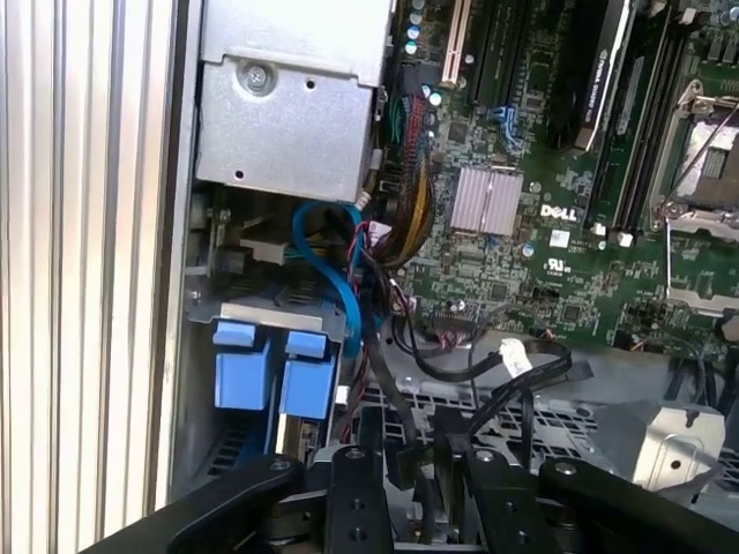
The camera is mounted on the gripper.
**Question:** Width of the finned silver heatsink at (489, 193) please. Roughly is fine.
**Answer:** 41 mm

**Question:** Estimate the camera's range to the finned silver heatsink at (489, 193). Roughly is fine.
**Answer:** 309 mm

